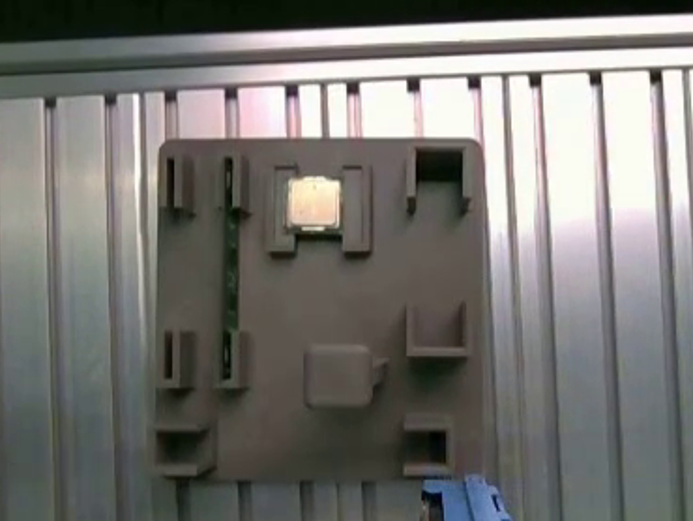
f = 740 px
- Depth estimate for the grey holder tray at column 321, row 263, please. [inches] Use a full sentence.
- The grey holder tray at column 321, row 263 sits 18.4 inches from the camera.
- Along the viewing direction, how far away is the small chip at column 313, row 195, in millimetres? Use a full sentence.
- Relative to the camera, the small chip at column 313, row 195 sits at a depth of 459 millimetres.
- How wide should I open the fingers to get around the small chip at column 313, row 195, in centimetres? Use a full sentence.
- For the small chip at column 313, row 195, the width is 3.2 centimetres.
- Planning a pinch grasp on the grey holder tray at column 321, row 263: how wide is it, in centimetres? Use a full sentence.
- For the grey holder tray at column 321, row 263, the width is 20.5 centimetres.
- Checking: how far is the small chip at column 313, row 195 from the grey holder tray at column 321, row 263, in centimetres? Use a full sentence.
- The real-world distance between the small chip at column 313, row 195 and the grey holder tray at column 321, row 263 is approximately 4.2 centimetres.
